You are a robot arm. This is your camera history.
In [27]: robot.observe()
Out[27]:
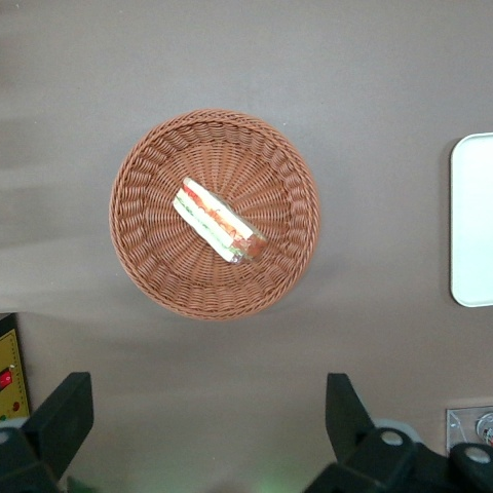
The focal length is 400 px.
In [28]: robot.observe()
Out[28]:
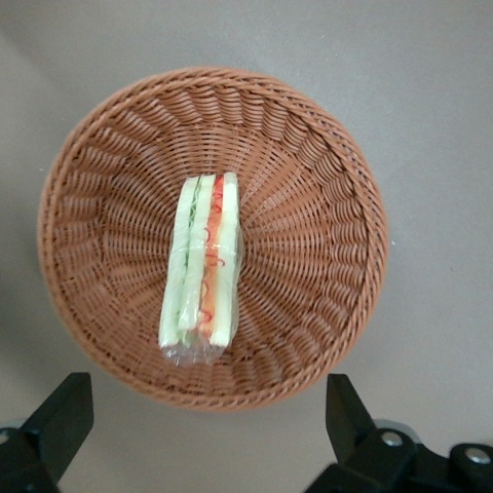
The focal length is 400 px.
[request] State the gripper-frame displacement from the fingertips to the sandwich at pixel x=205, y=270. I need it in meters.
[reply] Head 0.014 metres to the left, 0.017 metres up and 0.133 metres forward.
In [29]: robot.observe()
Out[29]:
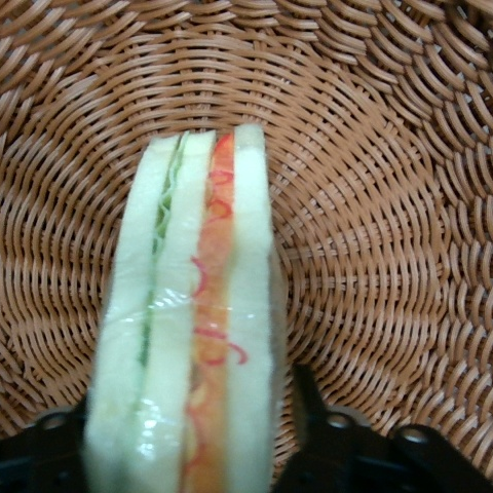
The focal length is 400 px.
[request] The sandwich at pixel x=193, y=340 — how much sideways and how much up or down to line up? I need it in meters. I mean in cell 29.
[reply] Move 0.000 metres to the left and 0.040 metres up.
